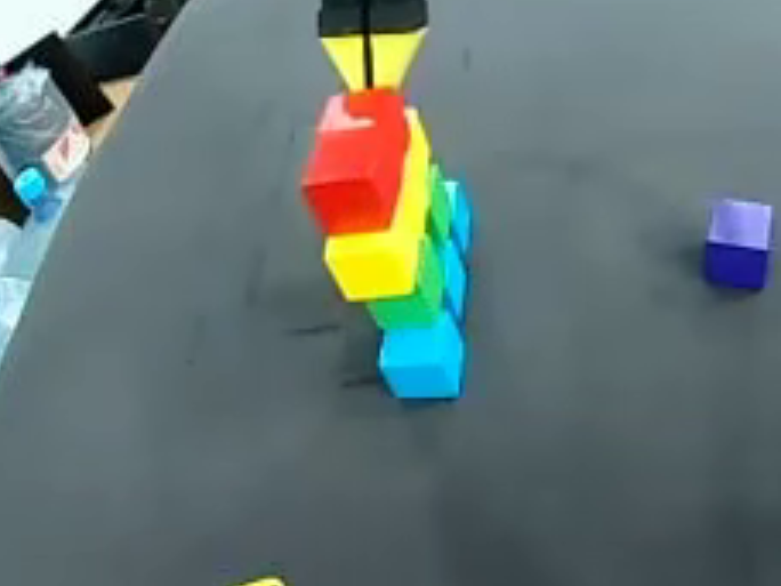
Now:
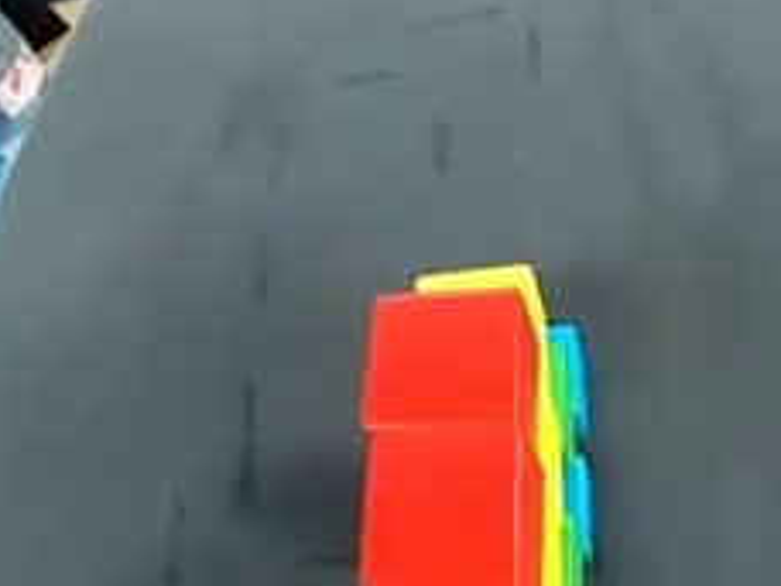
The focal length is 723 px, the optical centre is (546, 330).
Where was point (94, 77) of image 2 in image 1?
[167, 89]
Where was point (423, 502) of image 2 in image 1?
[338, 159]
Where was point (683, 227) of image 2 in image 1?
[545, 148]
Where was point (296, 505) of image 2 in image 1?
[283, 305]
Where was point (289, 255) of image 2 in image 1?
[298, 177]
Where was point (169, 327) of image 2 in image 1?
[214, 221]
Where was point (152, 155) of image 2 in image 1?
[210, 132]
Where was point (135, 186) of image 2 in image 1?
[197, 149]
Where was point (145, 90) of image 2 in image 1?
[206, 96]
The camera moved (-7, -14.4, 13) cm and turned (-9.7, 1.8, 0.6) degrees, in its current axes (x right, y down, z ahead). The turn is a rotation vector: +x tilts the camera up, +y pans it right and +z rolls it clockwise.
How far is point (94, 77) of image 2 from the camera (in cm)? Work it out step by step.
Match in image 1: (167, 89)
Lens distortion: too large to triangulate
Depth: about 39.3 cm
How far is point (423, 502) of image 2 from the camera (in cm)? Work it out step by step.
Match in image 1: (338, 159)
Lens distortion: too large to triangulate
Depth: about 12.8 cm
